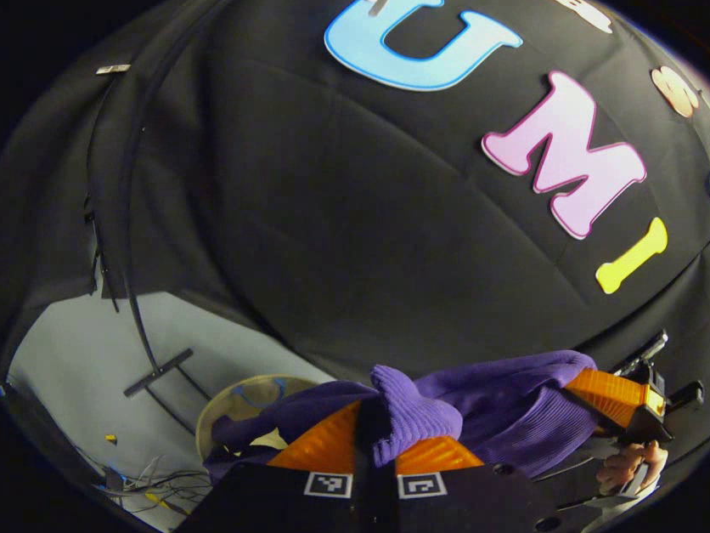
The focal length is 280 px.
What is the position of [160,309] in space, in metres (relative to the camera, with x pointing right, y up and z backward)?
(-0.789, -0.185, -0.876)

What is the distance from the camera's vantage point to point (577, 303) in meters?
0.472

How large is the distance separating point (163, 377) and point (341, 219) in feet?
2.764

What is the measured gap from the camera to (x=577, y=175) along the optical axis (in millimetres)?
365

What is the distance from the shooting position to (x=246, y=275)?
30.73 inches

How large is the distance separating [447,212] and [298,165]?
30.8 cm

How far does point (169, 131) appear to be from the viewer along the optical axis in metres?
0.480

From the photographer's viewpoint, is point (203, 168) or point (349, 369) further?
point (349, 369)

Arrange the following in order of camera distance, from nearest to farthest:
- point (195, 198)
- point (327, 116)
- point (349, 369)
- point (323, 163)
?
point (327, 116) < point (323, 163) < point (195, 198) < point (349, 369)

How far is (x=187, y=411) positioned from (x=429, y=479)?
0.936 meters

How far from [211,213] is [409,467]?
762 mm

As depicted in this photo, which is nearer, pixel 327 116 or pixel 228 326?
pixel 327 116

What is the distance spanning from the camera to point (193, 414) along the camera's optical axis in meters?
0.642

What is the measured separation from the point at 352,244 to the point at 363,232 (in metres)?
0.043

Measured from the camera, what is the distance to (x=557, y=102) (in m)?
0.300

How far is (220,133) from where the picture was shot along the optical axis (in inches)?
18.70

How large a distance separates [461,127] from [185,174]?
0.655m

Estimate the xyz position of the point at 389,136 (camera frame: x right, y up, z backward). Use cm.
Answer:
(5.6, 26.0, -42.5)

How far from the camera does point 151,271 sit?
0.804 metres

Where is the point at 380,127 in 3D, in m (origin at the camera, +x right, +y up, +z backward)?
(0.041, 0.277, -0.417)

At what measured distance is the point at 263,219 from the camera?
62.0cm

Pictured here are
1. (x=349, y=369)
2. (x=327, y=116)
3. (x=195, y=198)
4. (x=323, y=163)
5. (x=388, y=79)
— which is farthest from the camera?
(x=349, y=369)

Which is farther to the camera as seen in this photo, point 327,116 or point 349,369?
point 349,369
